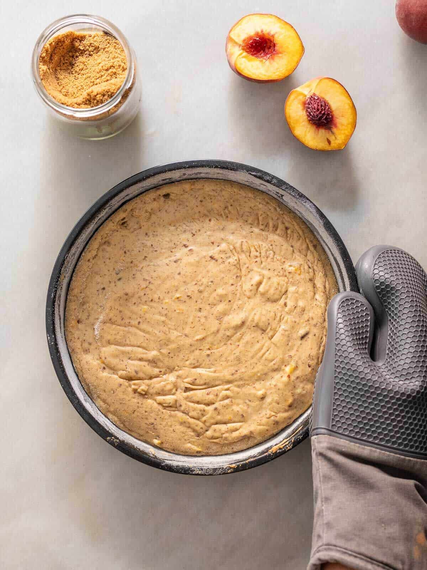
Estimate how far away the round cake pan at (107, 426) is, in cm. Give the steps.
Edge pixels: (201, 159), (201, 476)
True size ≈ 26.5 cm
Size in the image = 476 - 159 = 317 px
Focal length ≈ 850 px
Depth = focal length * true size / size in the image = 850 * 26.5 / 317 = 71.1 cm
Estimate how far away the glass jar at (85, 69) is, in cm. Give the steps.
Edge pixels: (85, 14), (85, 139)
True size ≈ 10.3 cm
Size in the image = 139 - 14 = 125 px
Depth = focal length * true size / size in the image = 850 * 10.3 / 125 = 70.0 cm
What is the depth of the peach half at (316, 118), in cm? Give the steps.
Edge pixels: (320, 77), (320, 151)
True size ≈ 6.4 cm
Size in the image = 151 - 77 = 74 px
Depth = focal length * true size / size in the image = 850 * 6.4 / 74 = 73.5 cm
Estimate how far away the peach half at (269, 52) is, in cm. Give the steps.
Edge pixels: (225, 48), (304, 48)
True size ≈ 6.8 cm
Size in the image = 304 - 225 = 79 px
Depth = focal length * true size / size in the image = 850 * 6.8 / 79 = 73.2 cm
